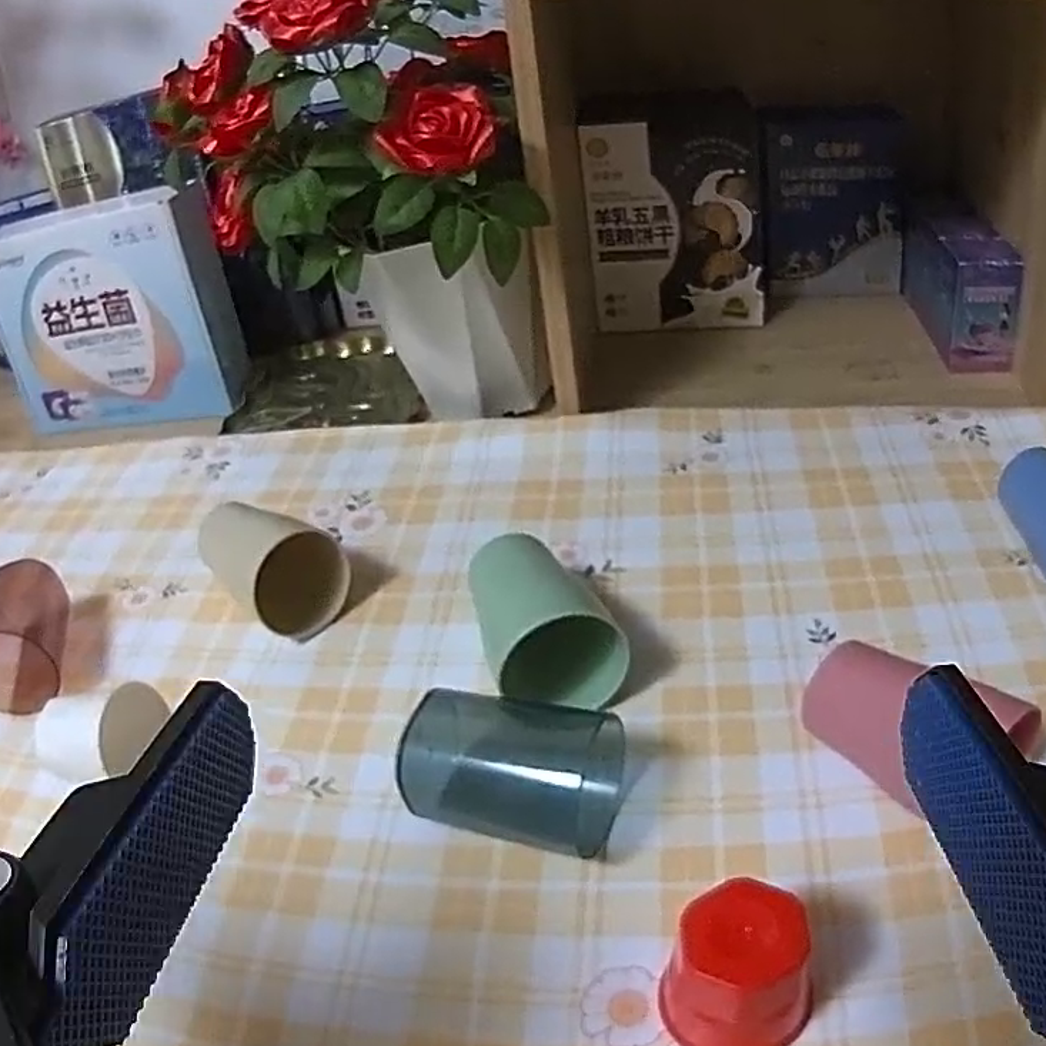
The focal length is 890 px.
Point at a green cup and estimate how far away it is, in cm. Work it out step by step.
Pixel: (548, 661)
Edge pixels: (483, 647), (602, 602)
Size in pixels = sqrt((602 - 483)**2 + (647 - 602)**2) = 127 px
True size ~ 6.5 cm
Distance from the camera = focal length * true size / size in pixels = 890 * 6.5 / 127 = 45.6 cm
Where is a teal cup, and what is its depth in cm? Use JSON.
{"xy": [484, 764], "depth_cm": 37.1}
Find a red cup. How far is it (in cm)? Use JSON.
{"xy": [738, 989], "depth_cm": 26.4}
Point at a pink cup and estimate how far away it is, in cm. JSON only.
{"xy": [856, 694], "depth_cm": 39.1}
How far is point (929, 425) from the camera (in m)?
0.667
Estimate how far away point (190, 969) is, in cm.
34.2
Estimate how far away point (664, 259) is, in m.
0.861
